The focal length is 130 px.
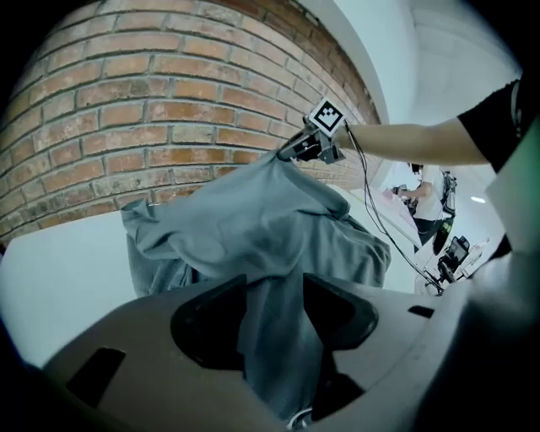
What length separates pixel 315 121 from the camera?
9.07 inches

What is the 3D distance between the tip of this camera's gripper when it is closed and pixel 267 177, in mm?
241

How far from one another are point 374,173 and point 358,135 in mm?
2439

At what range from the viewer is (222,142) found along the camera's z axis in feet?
1.11

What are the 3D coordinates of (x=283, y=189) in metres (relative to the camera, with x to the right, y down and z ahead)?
(0.024, -0.056, 0.277)

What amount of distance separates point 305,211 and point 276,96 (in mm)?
392

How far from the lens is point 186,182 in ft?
1.12

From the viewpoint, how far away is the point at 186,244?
175 millimetres

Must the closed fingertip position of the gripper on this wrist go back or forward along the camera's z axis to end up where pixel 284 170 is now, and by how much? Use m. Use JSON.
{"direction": "forward", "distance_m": 0.194}

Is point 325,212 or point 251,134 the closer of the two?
point 325,212

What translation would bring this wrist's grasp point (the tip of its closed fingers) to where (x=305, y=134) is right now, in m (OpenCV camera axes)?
(0.073, -0.252, 0.170)

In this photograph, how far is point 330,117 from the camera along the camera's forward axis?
219 mm

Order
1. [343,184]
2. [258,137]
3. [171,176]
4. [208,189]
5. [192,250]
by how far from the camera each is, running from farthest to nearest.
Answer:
[343,184] → [258,137] → [171,176] → [208,189] → [192,250]

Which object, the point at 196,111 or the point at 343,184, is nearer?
the point at 196,111

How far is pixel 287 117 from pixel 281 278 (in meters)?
0.51

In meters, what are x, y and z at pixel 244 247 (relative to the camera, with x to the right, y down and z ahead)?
(-0.042, 0.049, 0.182)

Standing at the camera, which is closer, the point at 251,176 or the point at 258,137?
the point at 251,176

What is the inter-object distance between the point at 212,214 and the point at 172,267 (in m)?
0.12

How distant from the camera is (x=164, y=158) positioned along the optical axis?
26.2 centimetres

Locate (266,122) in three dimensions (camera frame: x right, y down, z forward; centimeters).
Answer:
(-2.3, -31.2, 37.7)

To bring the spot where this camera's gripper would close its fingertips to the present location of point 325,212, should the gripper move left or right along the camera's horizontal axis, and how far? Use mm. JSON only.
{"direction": "right", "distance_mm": 114}

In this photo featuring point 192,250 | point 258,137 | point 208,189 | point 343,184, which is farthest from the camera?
point 343,184

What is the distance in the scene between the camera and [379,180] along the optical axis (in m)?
2.07

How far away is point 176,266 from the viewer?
15.9cm

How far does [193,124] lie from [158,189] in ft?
0.69

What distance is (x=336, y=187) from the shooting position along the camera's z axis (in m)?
0.75

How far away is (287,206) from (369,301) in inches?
8.95
